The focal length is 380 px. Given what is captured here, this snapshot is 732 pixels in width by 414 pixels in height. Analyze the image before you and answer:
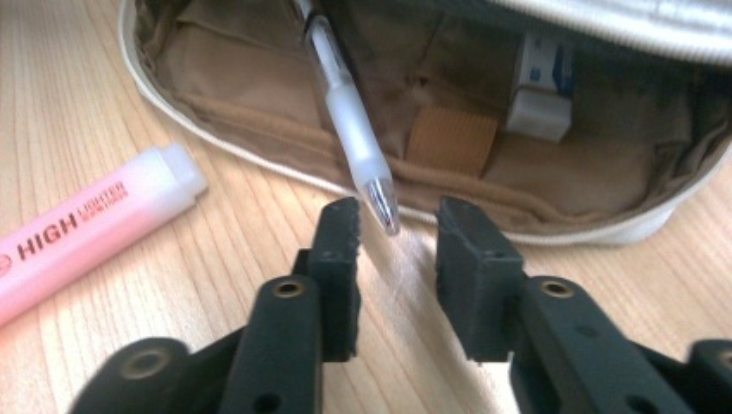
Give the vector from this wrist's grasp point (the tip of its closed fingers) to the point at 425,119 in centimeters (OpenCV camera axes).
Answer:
(1.1, -3.5, 1.3)

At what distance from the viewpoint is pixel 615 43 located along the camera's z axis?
7.6 centimetres

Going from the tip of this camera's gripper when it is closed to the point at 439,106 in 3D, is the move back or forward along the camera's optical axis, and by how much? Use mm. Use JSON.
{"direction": "forward", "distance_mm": 24}

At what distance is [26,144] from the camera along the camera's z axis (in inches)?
5.99

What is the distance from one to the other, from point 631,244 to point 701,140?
0.038 metres

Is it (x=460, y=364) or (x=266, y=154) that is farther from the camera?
(x=266, y=154)

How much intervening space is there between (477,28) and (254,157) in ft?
0.325

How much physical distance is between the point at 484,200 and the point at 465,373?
0.171 ft

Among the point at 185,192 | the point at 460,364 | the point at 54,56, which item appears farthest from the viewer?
the point at 54,56

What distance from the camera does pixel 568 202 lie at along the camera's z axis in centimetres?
11.8

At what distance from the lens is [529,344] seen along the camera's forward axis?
67mm

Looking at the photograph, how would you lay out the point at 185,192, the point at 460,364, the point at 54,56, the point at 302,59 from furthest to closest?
the point at 54,56
the point at 302,59
the point at 185,192
the point at 460,364

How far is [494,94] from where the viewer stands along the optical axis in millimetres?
135

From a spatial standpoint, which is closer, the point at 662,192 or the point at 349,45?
the point at 662,192

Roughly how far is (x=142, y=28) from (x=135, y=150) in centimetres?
5.2

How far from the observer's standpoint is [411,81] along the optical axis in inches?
5.61

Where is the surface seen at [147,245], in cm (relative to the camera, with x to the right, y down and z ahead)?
(-7.6, 1.4, 13.0)

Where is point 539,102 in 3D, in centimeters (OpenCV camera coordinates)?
(5.6, -3.3, 12.0)

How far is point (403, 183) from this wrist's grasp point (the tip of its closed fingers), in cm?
1.9

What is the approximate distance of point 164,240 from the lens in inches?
5.12

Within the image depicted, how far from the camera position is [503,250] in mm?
73

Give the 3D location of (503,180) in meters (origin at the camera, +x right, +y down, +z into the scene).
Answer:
(0.045, -0.009, 0.122)

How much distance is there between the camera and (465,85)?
0.455ft

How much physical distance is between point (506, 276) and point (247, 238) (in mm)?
88

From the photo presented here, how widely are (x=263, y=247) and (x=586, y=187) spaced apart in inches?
4.23

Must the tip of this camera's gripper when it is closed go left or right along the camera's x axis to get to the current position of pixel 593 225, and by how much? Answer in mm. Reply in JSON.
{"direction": "right", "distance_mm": 60}

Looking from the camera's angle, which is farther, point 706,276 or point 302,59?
point 302,59
